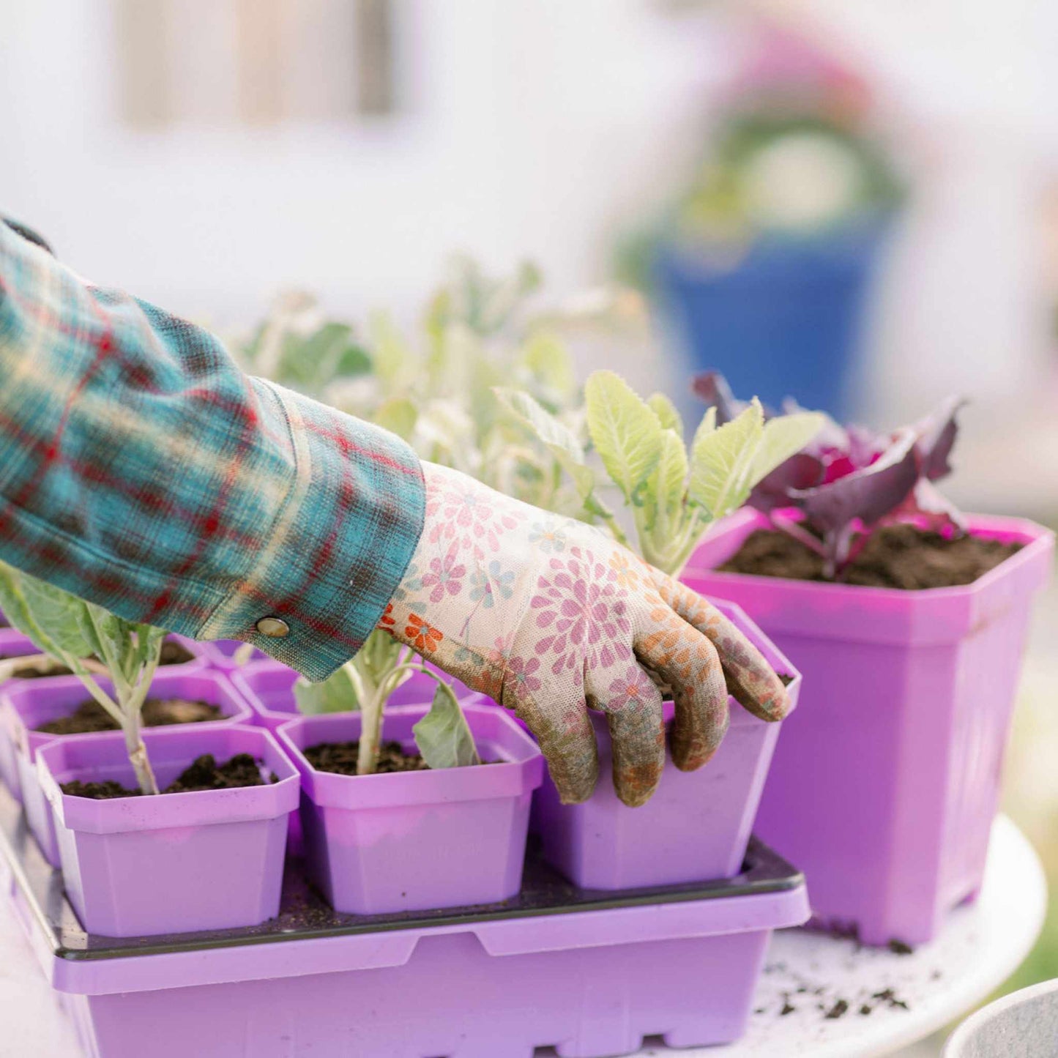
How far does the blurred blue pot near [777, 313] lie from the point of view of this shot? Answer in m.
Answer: 2.916 m.
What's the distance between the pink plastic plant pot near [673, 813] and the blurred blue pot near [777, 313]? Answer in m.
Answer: 2.096 m.
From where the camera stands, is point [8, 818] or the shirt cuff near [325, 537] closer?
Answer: The shirt cuff near [325, 537].
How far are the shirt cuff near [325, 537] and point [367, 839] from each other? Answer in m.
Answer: 0.131 m.
